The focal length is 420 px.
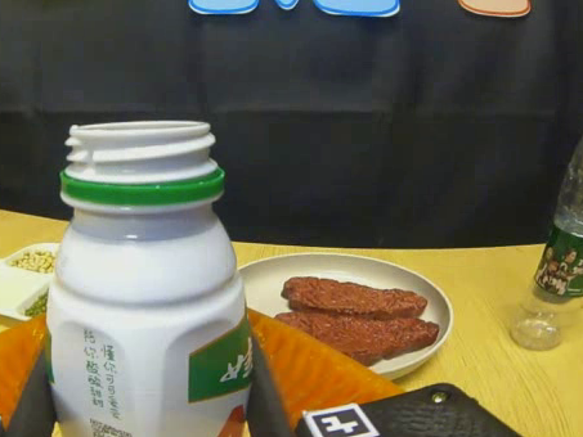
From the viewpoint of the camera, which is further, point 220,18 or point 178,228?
point 220,18

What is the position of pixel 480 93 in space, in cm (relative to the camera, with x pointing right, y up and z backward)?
(32.8, 21.0, -62.3)

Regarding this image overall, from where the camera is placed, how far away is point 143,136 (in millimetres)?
84

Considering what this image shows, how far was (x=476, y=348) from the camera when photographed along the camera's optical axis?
0.306 meters

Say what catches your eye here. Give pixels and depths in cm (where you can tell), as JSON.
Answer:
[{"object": "clear bottle", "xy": [577, 225]}, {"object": "small dish", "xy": [10, 282], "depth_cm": 31.9}, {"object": "white bottle", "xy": [146, 338], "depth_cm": 8.8}]

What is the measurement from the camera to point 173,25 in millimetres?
576

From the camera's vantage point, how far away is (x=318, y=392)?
0.102 meters

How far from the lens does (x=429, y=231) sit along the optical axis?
691mm

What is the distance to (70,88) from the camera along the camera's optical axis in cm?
60.2

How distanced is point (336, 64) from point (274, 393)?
59.6 cm

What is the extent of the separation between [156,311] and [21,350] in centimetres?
5.3

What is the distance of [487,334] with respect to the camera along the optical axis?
12.79 inches

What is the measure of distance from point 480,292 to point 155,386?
1.280 feet

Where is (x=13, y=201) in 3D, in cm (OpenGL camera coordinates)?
(-51.1, 2.2, -66.3)

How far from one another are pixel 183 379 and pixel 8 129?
0.749 metres

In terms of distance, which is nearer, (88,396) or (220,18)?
(88,396)

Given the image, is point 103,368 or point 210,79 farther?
point 210,79

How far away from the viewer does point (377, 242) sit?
69.5 centimetres
